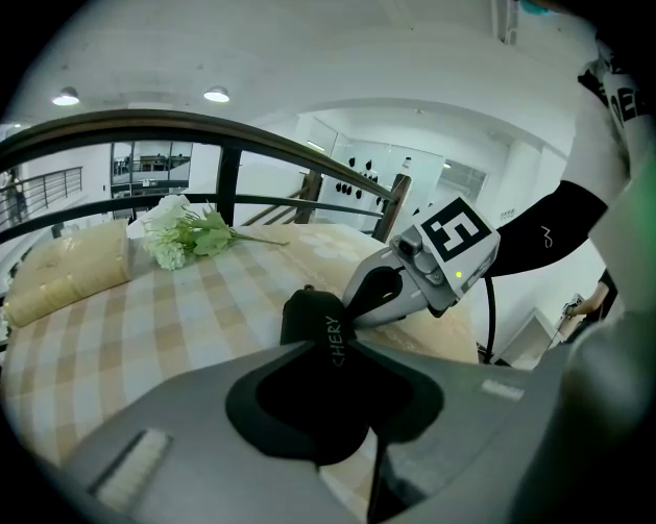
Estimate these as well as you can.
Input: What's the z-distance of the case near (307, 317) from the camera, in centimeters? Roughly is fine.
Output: 12 cm
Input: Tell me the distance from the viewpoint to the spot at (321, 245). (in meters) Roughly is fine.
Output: 0.43 m
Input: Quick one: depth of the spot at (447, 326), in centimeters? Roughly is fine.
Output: 25 cm
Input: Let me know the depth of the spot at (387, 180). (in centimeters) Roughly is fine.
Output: 331 cm
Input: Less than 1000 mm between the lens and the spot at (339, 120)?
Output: no
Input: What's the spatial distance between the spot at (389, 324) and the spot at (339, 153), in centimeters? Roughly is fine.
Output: 467 cm
